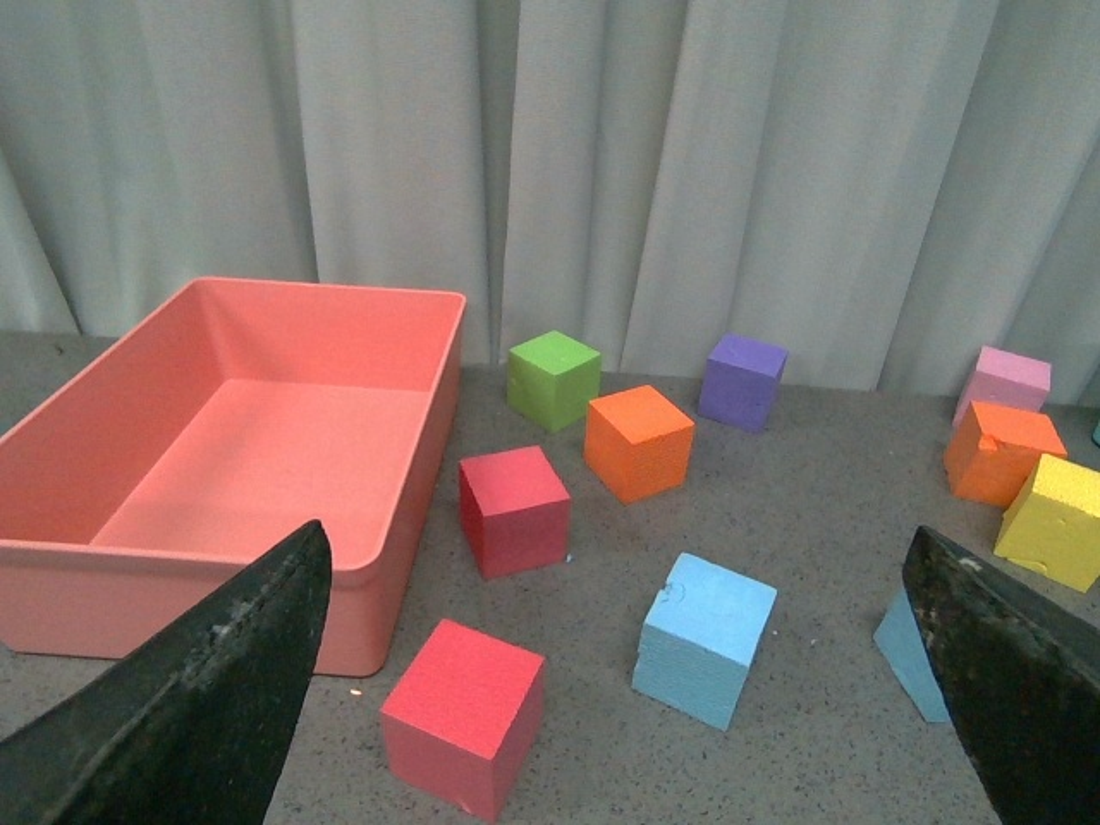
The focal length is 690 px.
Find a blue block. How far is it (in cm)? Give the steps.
Pixel: (708, 617)
Opposite edges: (674, 705), (727, 571)
Size in the image = √((727 − 674)² + (705 − 571)²) = 144 px
Physical size ≈ 8.1 cm
Depth = focal length × physical size / size in the image = 690 × 8.1 / 144 = 38.8 cm
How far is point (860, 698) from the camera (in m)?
0.400
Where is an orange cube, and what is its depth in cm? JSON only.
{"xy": [640, 437], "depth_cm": 50.9}
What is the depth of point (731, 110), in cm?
55.9
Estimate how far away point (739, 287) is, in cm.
67.0
